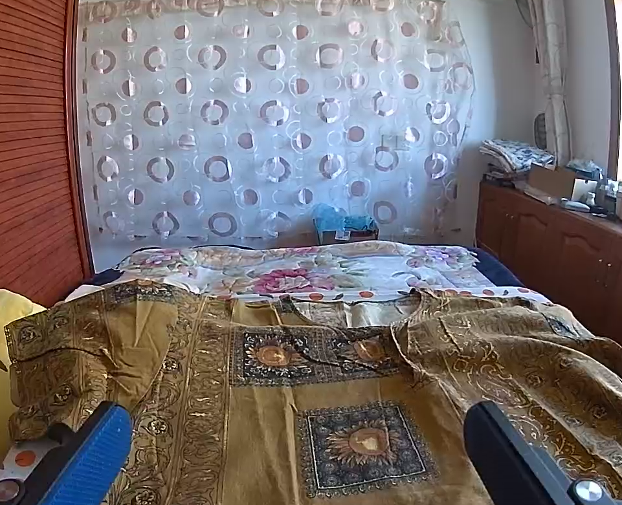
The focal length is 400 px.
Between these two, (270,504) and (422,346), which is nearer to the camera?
(270,504)

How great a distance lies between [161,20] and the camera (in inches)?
71.68

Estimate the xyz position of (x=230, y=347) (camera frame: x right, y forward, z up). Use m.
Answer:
(-0.084, 0.401, -0.098)

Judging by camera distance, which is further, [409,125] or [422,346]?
[409,125]

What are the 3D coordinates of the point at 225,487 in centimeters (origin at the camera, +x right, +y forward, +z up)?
(-5.9, 23.8, -16.3)

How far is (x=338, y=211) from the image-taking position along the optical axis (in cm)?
226.7

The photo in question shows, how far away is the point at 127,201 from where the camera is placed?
6.876ft

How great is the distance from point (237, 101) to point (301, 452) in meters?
2.035

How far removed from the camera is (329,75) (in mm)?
2037

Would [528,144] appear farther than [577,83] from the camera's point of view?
Yes

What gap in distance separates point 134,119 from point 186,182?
1.561 feet

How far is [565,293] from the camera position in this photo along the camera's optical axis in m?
1.550

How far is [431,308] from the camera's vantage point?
504mm

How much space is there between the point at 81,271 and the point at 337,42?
171.5 cm

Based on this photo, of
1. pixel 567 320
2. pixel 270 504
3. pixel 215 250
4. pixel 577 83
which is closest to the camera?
pixel 270 504

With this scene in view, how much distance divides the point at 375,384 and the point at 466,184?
7.165 feet

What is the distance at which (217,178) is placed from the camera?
213.1cm

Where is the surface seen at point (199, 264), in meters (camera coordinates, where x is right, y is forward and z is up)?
(-0.399, 1.392, -0.040)

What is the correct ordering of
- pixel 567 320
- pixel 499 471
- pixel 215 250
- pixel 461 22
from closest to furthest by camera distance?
pixel 499 471
pixel 567 320
pixel 215 250
pixel 461 22

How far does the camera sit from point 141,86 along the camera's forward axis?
6.295 ft

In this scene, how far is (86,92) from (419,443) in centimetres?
234.1

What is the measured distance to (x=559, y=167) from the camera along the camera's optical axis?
1.824 metres

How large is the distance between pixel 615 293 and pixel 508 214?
0.876 metres
